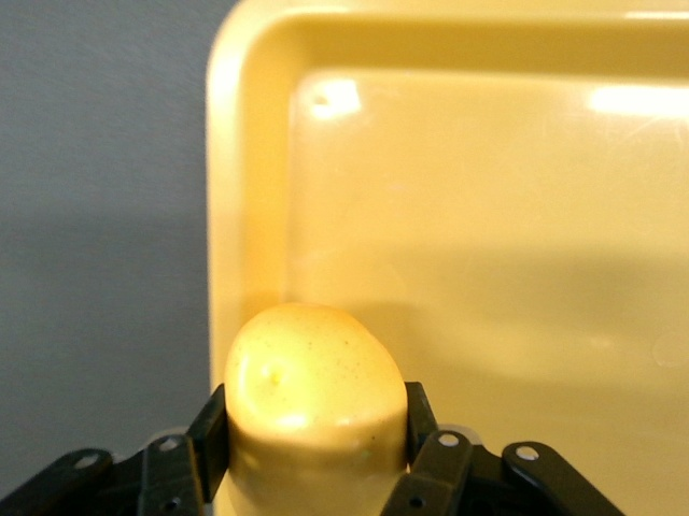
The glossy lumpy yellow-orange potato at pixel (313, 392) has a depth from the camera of 4.6 in.
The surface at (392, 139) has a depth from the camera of 6.9 in.
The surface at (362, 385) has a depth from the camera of 4.8 in.
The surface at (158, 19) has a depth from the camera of 7.1 in.
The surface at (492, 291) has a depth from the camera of 7.2 in.
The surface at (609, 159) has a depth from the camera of 6.5 in.
